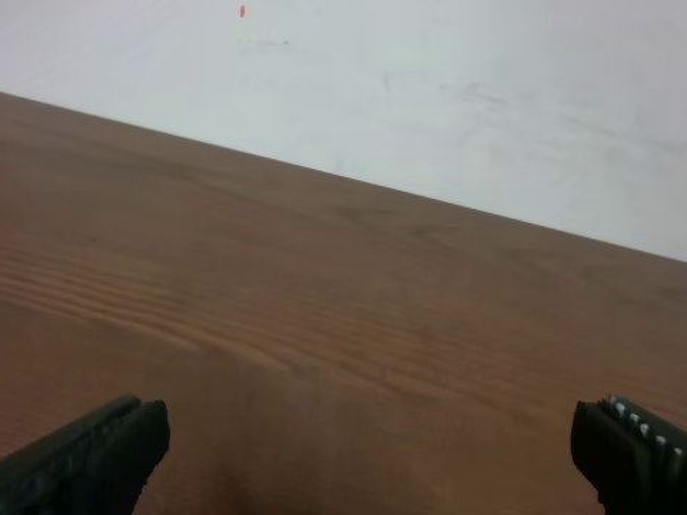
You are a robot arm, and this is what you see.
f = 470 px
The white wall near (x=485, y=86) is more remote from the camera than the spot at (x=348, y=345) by 0.185 m.
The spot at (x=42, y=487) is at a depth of 0.064 m.
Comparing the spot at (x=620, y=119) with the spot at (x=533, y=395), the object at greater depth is the spot at (x=620, y=119).
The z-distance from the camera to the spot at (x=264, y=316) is 0.362 m.
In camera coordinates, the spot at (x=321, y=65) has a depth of 0.553 m.
